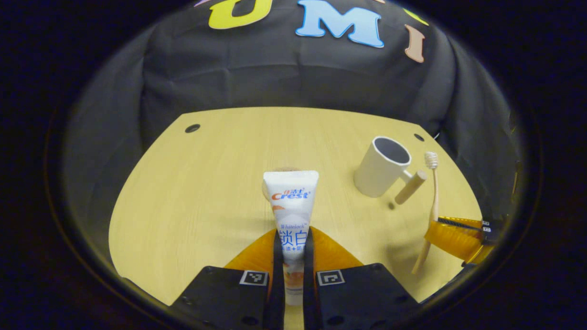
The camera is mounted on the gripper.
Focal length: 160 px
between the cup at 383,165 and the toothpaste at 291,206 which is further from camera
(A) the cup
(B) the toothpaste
(A)
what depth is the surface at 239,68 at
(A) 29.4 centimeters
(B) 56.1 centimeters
(B)
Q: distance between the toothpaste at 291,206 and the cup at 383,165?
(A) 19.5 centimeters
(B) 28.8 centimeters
(A)
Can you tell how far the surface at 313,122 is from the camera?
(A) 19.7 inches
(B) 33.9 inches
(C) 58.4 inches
(A)
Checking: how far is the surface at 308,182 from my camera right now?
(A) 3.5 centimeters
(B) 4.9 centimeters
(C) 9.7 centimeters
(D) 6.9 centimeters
(C)
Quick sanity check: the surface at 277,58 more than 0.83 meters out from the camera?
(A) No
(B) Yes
(A)
